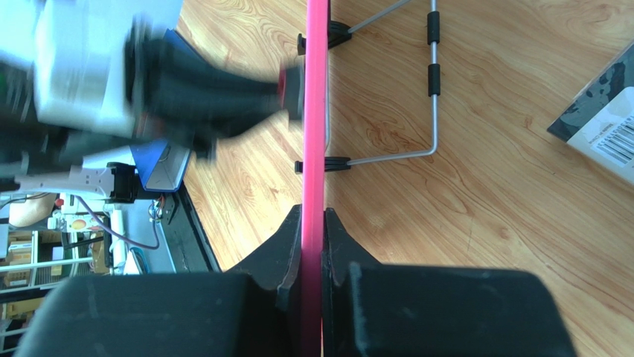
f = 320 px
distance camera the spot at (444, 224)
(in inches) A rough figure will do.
11 in
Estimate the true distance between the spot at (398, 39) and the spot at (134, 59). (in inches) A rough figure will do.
9 in
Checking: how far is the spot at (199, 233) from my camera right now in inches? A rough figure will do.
25 in
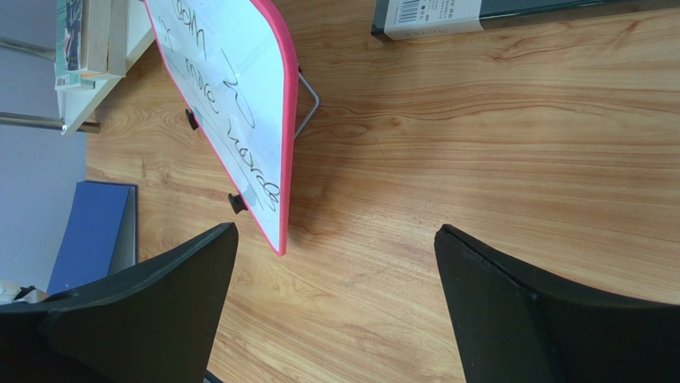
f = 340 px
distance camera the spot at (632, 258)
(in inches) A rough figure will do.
8 in
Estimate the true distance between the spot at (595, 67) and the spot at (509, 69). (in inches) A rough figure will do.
2 in
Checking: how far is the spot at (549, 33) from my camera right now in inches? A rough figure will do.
9 in
